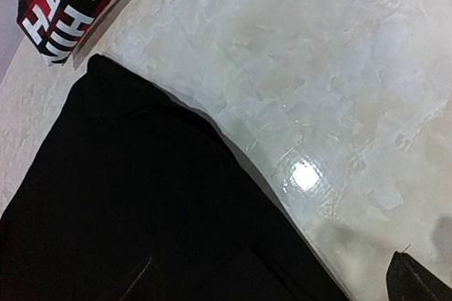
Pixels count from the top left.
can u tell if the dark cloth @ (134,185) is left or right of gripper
Left.
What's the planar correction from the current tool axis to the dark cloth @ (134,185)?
Left: 110 millimeters / down: 59 millimeters.
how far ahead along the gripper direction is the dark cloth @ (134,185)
122 millimeters.
